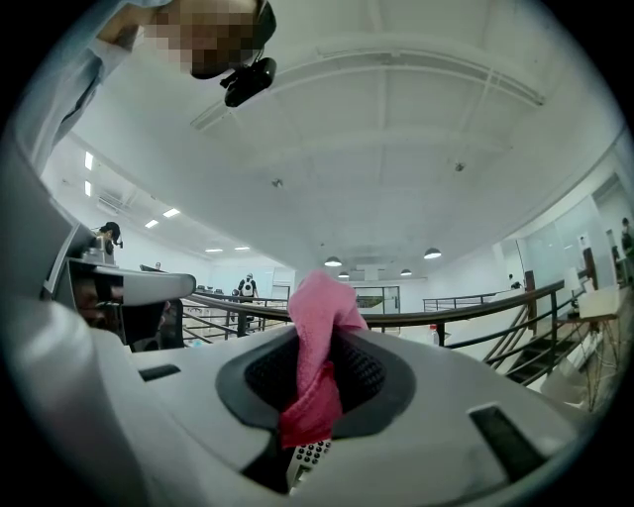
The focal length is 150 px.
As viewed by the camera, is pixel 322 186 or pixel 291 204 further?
pixel 291 204

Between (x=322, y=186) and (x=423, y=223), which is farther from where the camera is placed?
(x=423, y=223)

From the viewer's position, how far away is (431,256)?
367.3cm

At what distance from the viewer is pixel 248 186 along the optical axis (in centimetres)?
293.5

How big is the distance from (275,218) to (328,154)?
7.237 ft

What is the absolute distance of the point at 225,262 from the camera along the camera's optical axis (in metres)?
6.776

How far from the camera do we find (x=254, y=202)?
10.494 ft

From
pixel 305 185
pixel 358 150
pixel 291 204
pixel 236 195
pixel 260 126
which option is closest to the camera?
pixel 260 126

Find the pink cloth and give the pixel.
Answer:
(319, 360)

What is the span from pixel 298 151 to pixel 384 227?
3586 millimetres

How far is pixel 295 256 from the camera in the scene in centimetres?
547.7

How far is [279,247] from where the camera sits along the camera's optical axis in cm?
447.0

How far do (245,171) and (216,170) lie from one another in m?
0.671

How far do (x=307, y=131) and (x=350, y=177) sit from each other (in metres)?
1.350

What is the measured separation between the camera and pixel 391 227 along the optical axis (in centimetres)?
463.6

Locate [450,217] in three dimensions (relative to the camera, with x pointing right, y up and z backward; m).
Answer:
(4.164, 1.013, -3.723)

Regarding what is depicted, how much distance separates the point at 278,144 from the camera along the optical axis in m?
2.261

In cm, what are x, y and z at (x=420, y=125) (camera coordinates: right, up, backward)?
(163.5, 198.7, -166.8)
